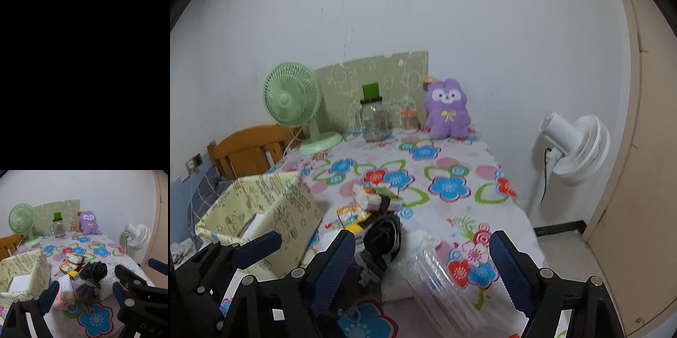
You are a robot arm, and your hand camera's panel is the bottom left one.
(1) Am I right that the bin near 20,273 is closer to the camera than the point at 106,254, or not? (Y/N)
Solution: Y
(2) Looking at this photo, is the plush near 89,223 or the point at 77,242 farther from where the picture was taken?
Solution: the plush near 89,223
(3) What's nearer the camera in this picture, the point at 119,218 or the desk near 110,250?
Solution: the desk near 110,250
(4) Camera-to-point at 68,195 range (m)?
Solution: 0.522 m
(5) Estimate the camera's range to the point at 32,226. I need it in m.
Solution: 0.427 m
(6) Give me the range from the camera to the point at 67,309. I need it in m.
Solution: 0.157 m
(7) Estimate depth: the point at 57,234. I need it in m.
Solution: 0.543 m
